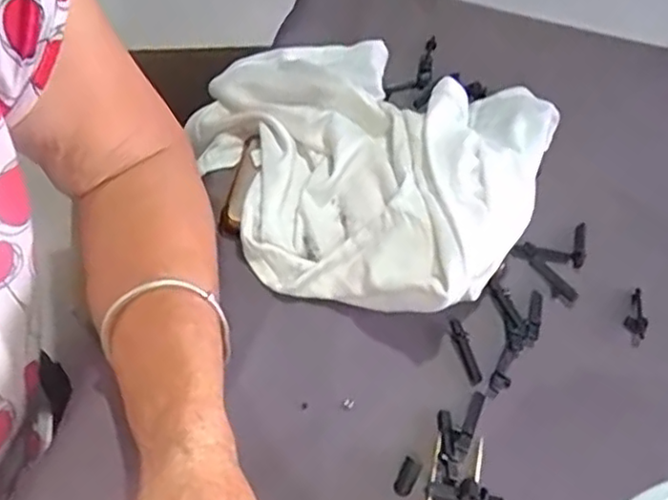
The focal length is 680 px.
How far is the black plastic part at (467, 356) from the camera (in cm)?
36.2
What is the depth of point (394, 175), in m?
0.389
